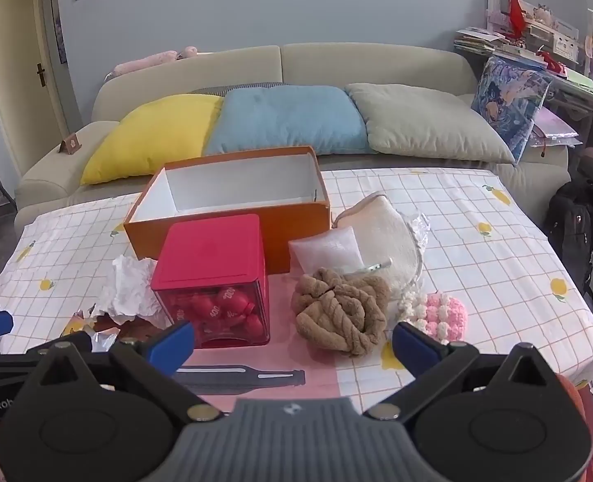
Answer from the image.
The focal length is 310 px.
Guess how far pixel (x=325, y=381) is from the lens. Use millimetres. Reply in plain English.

Maybe 322 millimetres.

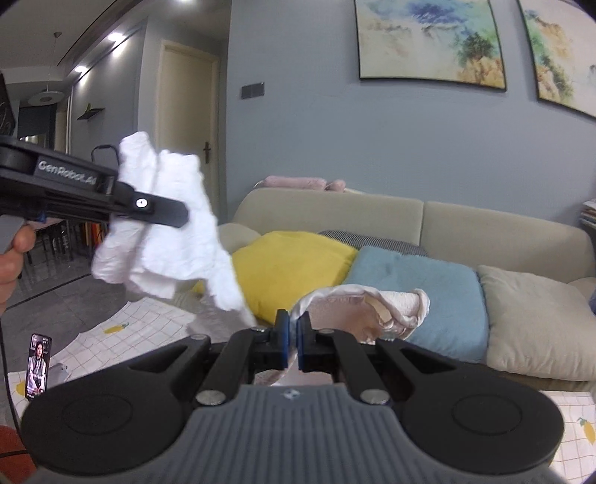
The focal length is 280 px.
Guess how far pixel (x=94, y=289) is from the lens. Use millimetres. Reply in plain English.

Maybe 1712 millimetres.

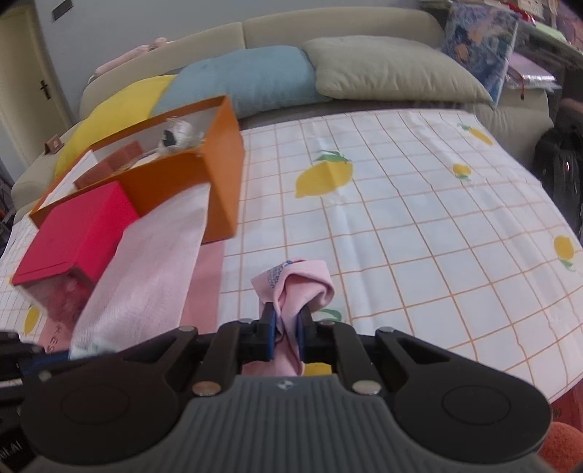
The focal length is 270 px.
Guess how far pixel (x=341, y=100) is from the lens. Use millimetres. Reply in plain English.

Maybe 543 millimetres.

